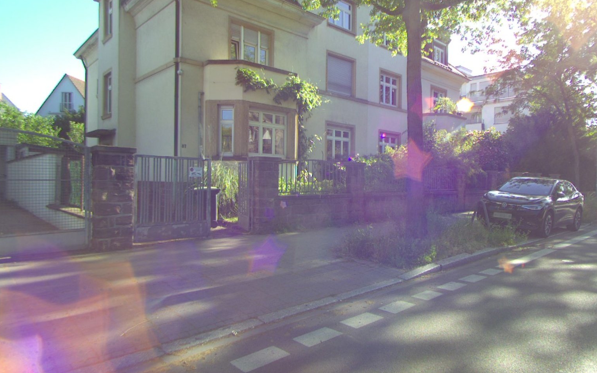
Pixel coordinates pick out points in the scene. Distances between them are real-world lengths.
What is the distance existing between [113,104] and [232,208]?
324 inches

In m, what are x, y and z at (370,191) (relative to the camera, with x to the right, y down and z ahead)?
(2.23, 0.15, 11.90)

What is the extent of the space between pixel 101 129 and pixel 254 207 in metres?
9.78

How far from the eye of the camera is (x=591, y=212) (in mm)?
14371

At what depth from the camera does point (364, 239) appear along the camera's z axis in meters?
7.45

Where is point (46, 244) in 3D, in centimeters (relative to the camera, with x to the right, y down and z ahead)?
(-421, 93, 666)

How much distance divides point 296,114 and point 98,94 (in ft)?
31.1

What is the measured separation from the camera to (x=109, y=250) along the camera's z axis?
278 inches

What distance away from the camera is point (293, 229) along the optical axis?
984 cm

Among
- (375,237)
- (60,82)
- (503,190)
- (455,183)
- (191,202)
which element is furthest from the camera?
(60,82)

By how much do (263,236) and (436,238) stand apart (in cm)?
371

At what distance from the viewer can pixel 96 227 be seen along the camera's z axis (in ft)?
23.1

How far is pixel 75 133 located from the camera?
82.7ft

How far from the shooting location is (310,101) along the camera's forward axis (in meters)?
15.3

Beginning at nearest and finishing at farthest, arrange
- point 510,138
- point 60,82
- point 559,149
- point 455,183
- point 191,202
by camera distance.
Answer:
point 191,202 < point 455,183 < point 559,149 < point 510,138 < point 60,82

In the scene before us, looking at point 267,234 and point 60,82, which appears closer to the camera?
point 267,234

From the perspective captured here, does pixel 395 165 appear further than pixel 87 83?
No

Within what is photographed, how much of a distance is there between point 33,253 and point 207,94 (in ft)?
26.3

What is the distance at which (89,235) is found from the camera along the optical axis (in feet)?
23.1

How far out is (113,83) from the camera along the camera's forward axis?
16400mm

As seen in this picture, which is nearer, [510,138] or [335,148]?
[335,148]

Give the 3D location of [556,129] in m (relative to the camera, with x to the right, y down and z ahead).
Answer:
(17.95, -3.82, 26.43)

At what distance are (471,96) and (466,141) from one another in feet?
64.9
